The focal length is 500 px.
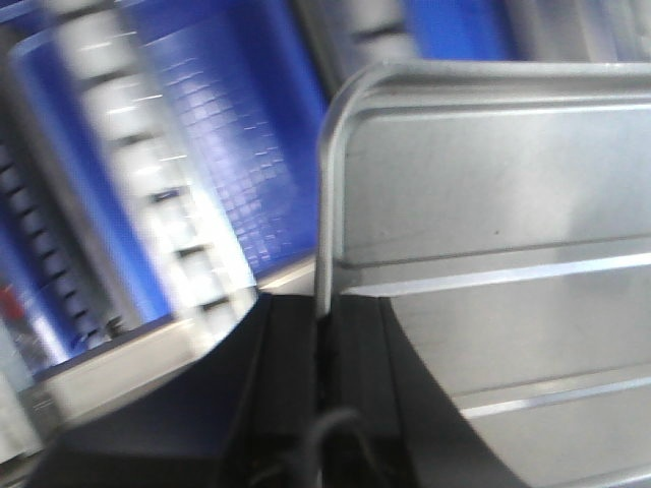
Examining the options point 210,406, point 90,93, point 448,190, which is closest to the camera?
point 210,406

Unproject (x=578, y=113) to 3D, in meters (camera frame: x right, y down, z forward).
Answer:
(0.075, -0.031, 0.144)

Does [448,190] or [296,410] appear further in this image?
[448,190]

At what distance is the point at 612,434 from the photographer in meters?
0.180

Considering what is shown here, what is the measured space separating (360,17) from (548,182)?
172 millimetres

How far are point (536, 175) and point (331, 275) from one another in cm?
6.8

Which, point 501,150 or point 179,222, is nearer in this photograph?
point 501,150

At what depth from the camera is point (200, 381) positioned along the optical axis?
8.0 cm

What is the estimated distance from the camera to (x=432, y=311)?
0.153m

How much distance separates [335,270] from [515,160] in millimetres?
61

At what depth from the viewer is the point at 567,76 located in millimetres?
132

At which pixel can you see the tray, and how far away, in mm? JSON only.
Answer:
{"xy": [488, 203], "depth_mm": 145}

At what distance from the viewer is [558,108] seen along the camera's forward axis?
14.1cm

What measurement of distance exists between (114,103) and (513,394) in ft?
0.747

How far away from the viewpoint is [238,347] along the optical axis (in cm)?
9.2

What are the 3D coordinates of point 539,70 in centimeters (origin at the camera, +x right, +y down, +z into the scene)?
(5.7, -3.8, 12.8)

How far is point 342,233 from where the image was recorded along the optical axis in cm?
13.4

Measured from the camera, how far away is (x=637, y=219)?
16.1cm
